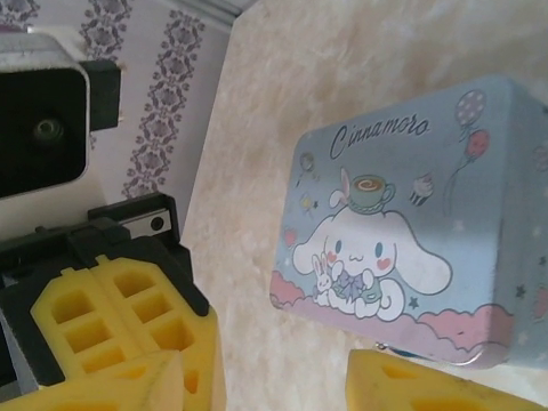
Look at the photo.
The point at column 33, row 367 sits 0.109 m from the camera.
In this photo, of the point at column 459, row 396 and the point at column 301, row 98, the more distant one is the point at column 301, row 98.
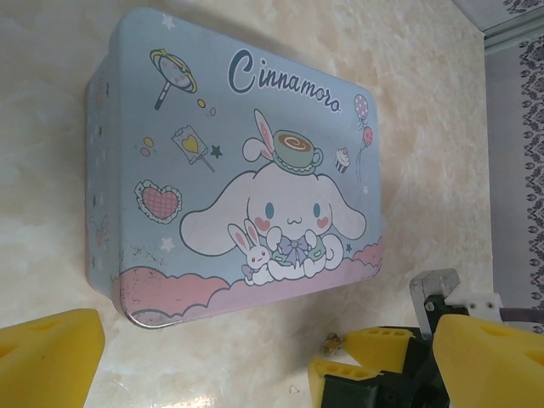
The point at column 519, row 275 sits 0.613 m from the camera.
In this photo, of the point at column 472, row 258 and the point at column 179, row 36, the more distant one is the point at column 472, row 258.
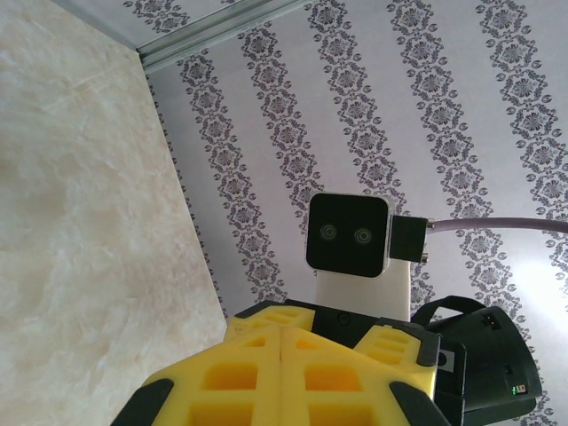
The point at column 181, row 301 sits 0.514 m from the camera.
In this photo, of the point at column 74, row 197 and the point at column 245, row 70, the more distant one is the point at column 245, row 70.
